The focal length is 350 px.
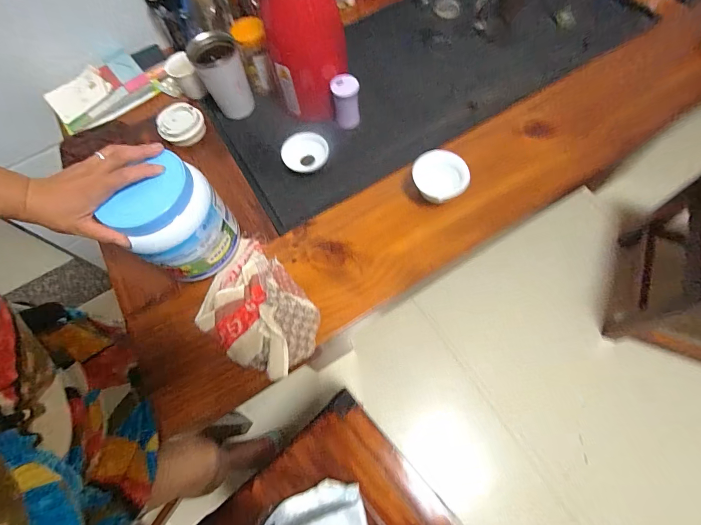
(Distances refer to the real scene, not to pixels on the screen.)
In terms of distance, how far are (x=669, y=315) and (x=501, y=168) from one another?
0.79 m

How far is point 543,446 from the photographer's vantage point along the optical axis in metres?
1.11

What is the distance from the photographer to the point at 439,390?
137.7cm

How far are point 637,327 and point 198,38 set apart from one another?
1377 mm

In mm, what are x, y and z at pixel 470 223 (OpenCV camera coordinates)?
(199, -65, 578)

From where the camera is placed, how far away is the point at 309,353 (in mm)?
495

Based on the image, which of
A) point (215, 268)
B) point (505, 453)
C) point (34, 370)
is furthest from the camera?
point (505, 453)

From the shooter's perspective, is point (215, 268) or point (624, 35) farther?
point (624, 35)

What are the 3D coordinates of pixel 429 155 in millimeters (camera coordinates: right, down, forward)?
(126, -171, 557)

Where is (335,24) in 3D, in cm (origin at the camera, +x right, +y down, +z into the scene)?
(-2.7, -41.6, 60.7)

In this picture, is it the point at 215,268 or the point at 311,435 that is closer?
the point at 215,268

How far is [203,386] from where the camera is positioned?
499mm

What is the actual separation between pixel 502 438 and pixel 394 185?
3.367ft

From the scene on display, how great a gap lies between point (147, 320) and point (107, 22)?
2.176 feet

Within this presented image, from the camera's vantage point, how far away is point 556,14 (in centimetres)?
74.0

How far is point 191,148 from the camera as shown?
682 millimetres

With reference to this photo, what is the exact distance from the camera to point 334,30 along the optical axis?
617 mm

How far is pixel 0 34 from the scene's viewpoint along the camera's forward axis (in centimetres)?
71.2

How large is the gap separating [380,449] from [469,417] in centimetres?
66.9

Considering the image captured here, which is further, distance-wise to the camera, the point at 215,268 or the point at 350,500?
the point at 350,500

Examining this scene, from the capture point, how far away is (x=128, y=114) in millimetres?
720

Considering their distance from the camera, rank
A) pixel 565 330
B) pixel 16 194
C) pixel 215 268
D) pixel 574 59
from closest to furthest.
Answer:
pixel 16 194 < pixel 215 268 < pixel 574 59 < pixel 565 330

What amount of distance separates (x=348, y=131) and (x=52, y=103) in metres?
0.62
